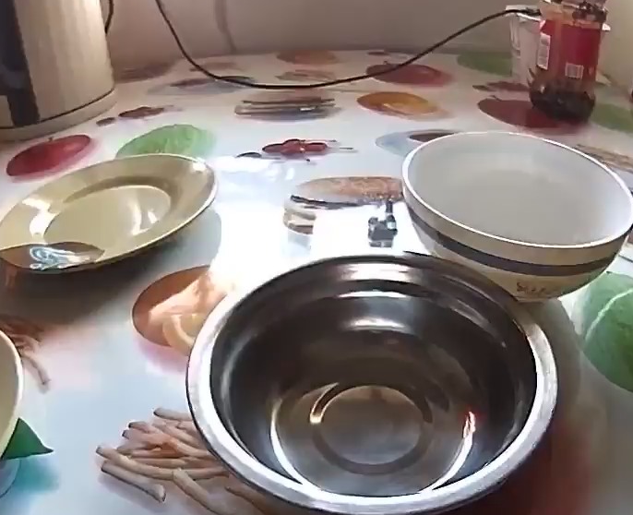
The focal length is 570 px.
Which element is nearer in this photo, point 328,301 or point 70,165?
point 328,301

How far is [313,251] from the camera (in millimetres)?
319

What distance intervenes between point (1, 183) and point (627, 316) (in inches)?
19.09

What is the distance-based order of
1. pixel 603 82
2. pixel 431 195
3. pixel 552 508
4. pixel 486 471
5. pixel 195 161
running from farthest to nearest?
1. pixel 603 82
2. pixel 195 161
3. pixel 431 195
4. pixel 552 508
5. pixel 486 471

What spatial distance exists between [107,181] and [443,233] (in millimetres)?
261

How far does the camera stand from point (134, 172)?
395mm

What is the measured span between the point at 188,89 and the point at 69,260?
360 mm

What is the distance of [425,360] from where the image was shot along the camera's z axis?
22.9 cm

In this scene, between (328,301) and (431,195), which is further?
(431,195)

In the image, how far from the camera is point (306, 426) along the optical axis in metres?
0.213

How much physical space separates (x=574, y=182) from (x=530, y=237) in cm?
4.2

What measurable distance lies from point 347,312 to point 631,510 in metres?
0.141

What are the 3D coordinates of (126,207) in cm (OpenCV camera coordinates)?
(-12.5, -3.6, 36.2)

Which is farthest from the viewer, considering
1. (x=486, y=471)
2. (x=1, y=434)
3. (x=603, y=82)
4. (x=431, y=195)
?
(x=603, y=82)

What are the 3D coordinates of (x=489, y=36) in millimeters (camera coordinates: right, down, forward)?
(221, -298, 683)

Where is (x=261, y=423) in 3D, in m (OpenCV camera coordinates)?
(-0.021, 0.062, 0.207)

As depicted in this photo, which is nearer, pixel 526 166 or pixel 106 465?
pixel 106 465

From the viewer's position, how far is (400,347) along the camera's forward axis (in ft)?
0.766

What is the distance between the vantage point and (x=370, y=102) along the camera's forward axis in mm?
529

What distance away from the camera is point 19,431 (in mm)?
220

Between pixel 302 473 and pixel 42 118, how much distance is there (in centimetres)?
48.9

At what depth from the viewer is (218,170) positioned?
1.361ft

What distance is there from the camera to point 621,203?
0.247 metres
